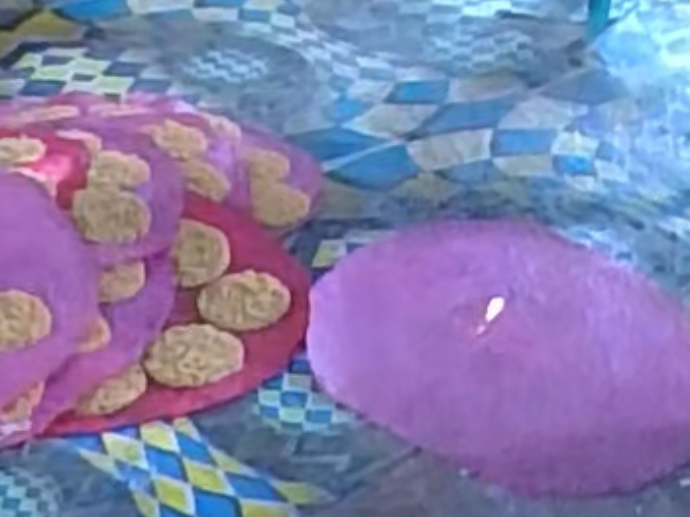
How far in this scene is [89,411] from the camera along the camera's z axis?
912 mm

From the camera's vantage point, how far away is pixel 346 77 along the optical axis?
1483mm

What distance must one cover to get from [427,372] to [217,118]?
1.636ft

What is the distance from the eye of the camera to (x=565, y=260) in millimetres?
1113

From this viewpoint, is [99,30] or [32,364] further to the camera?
[99,30]

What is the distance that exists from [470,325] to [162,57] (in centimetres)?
68.0

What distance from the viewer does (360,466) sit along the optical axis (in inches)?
34.53

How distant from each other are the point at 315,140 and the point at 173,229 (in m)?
0.276

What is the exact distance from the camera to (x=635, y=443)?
88.0 cm

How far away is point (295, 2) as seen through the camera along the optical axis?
5.603 ft

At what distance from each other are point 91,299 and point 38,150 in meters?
0.221

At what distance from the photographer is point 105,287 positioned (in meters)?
1.032

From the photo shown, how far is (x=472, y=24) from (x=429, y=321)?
2.413 feet

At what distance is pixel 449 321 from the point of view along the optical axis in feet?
3.363

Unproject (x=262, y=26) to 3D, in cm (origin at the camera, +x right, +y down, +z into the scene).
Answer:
(-11.4, -31.8, 164.8)

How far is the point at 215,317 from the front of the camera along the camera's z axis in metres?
1.020

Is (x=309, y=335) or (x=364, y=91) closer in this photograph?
(x=309, y=335)

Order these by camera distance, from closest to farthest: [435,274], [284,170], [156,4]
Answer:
[435,274] < [284,170] < [156,4]

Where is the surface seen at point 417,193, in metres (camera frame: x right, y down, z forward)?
(0.074, -0.066, 1.227)

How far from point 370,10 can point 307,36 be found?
119 millimetres

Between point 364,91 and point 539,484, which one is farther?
point 364,91

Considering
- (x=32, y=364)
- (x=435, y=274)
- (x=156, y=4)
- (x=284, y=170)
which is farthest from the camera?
(x=156, y=4)

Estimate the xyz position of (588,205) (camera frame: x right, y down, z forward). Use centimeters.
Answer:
(24.9, -5.4, 122.0)
